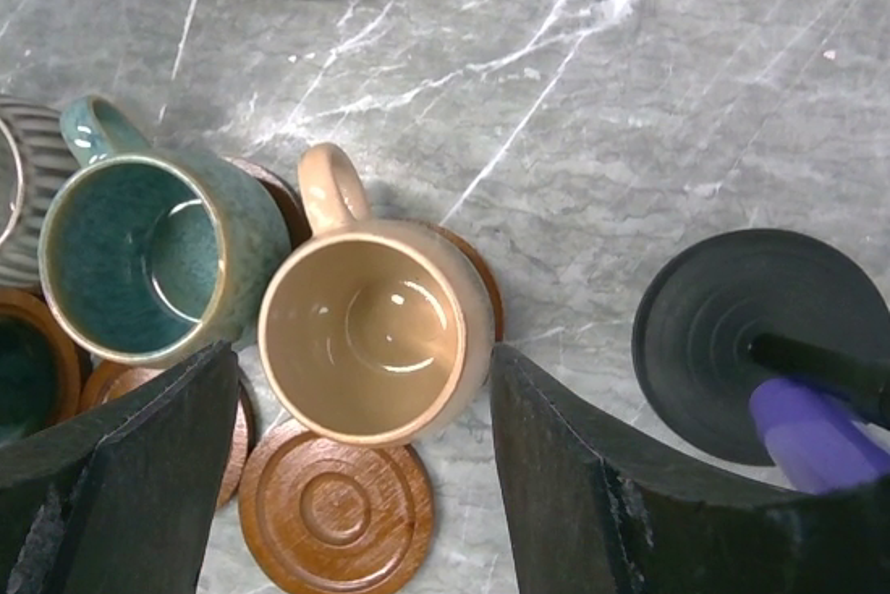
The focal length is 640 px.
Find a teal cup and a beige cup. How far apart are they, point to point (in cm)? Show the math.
Teal cup: pixel (162, 248), depth ~ 35.3 cm
Beige cup: pixel (377, 318), depth ~ 34.1 cm
Gap in the image plane ~ 12.5 cm
Depth gap = 35.3 - 34.1 = 1.2 cm
Total distance = sqrt(gap in the image plane**2 + depth gap**2) = sqrt(12.5**2 + 1.2**2) = 12.6 cm
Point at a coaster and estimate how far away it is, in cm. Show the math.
Pixel: (334, 515)
Opposite edges: (239, 499), (429, 541)
Apparent size = sqrt((429 - 239)**2 + (541 - 499)**2) = 195 px
True size ~ 10.8 cm
Distance from the camera = focal length * true size / apparent size = 640 * 10.8 / 195 = 35.4 cm
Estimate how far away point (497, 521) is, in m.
0.339
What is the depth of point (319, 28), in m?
0.355
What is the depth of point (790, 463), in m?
0.218
